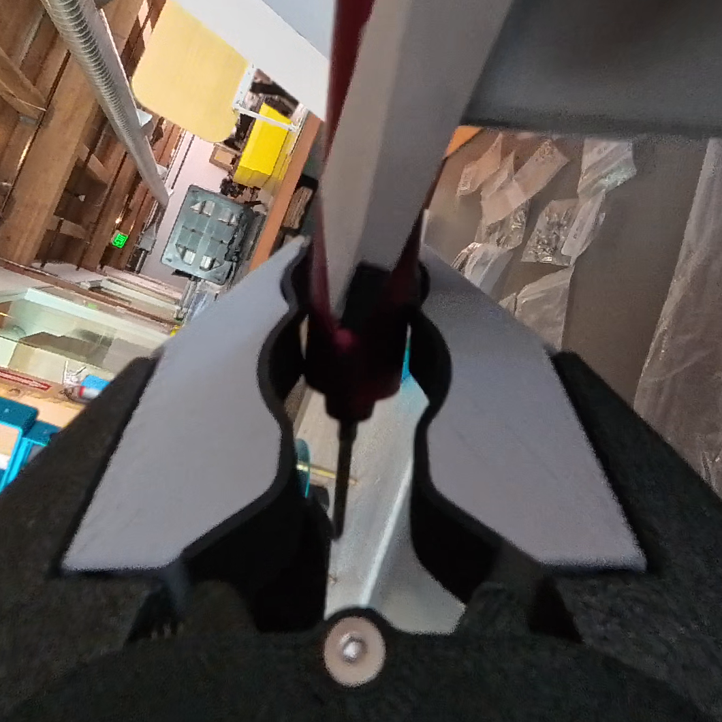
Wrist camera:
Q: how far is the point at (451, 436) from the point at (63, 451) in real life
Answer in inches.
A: 2.1 in
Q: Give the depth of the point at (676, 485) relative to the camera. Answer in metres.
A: 0.074 m
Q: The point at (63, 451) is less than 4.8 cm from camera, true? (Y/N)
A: N
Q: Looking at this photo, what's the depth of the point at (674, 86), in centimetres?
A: 6.7 cm
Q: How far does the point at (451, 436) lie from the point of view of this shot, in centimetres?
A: 8.1 cm
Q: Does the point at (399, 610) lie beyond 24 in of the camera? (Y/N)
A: N
